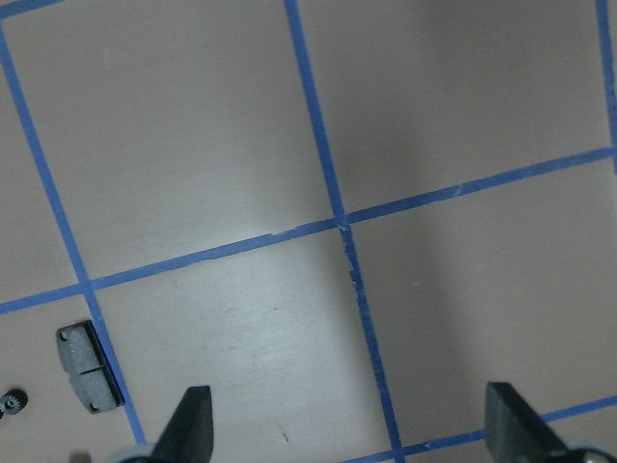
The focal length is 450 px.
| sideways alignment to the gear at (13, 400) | 0.296 metres to the left |
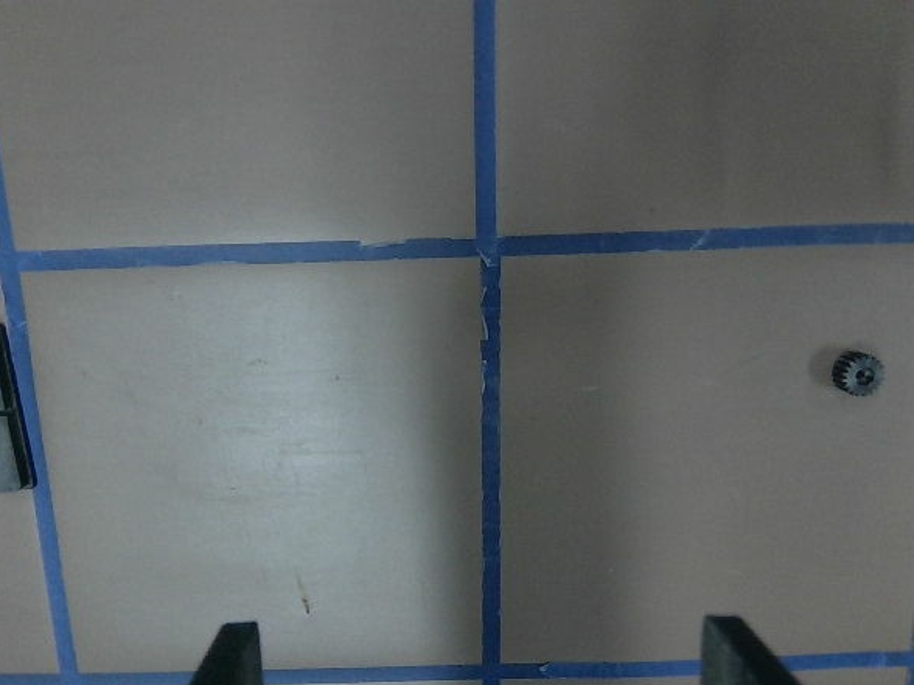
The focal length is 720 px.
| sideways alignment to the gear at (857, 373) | 0.209 metres to the right |
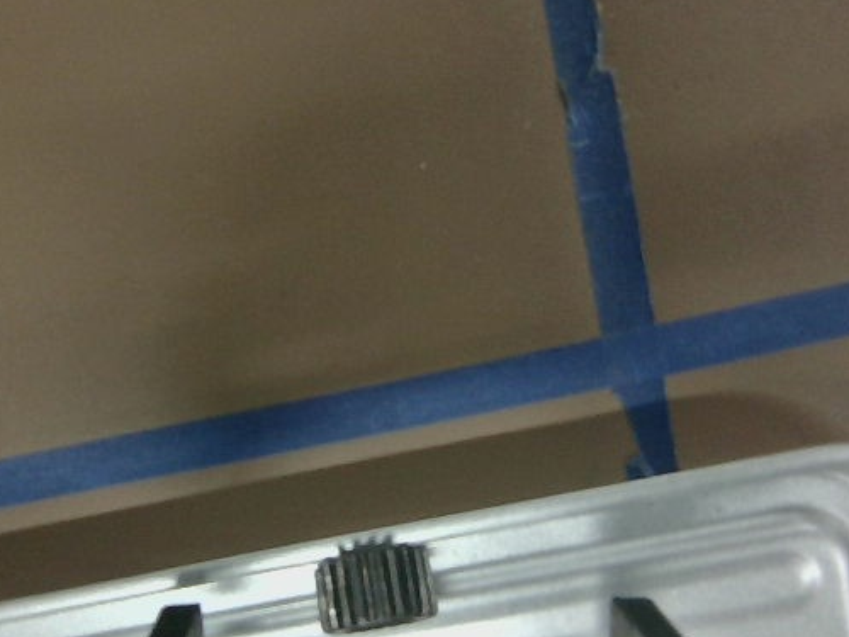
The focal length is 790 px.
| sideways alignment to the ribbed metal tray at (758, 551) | 0.068 metres to the right |
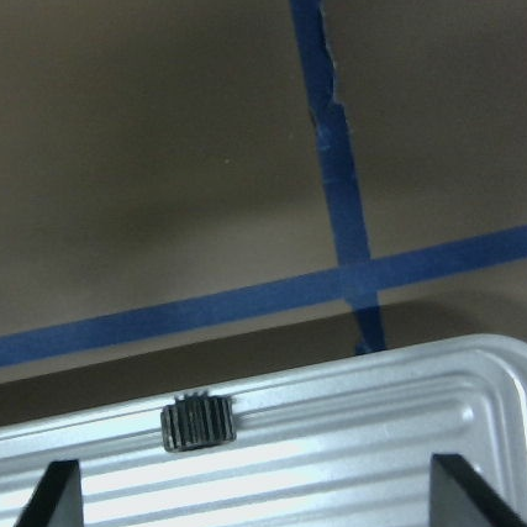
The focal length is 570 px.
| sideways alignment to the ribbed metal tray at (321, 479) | 0.024 metres to the right |
